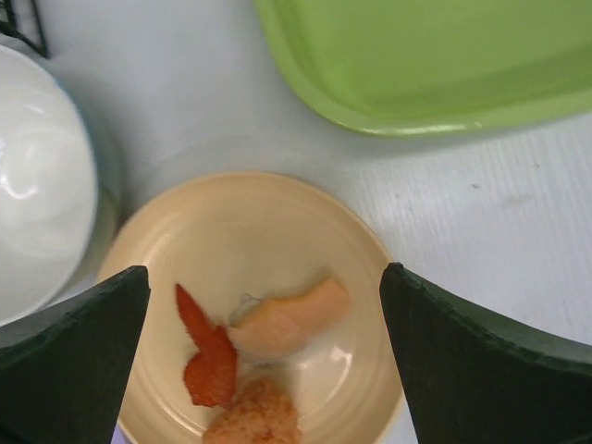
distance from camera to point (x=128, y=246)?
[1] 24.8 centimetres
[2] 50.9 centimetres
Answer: [1] 24.8 centimetres
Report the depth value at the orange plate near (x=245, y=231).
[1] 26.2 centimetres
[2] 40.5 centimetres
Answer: [1] 26.2 centimetres
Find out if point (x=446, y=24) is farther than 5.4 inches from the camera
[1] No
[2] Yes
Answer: [2] Yes
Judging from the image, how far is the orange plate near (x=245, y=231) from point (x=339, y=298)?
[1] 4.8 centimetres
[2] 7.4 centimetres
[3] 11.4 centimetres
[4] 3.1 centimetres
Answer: [2] 7.4 centimetres
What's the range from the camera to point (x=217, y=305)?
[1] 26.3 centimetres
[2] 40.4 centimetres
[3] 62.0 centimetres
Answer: [1] 26.3 centimetres
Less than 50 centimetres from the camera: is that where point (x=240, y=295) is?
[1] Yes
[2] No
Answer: [1] Yes
